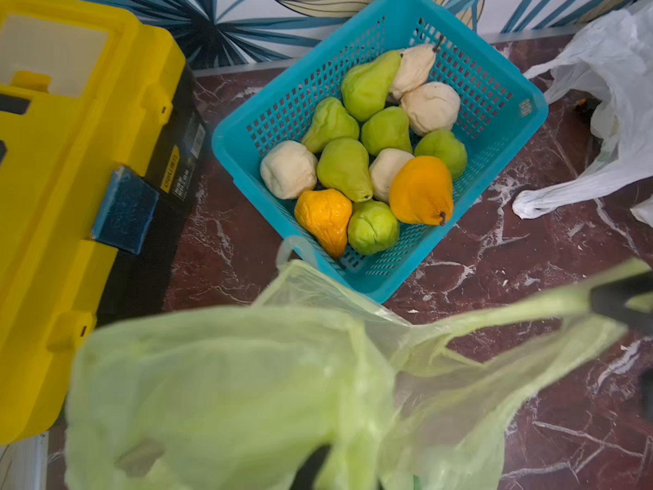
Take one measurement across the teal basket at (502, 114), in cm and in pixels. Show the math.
Real span ~ 26.5 cm
Opposite edges: (298, 61), (465, 212)
Apparent span = sqrt((465 - 298)**2 + (212 - 61)**2) = 225 px
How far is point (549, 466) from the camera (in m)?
0.346
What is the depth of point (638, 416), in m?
0.366
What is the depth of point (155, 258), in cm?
32.2
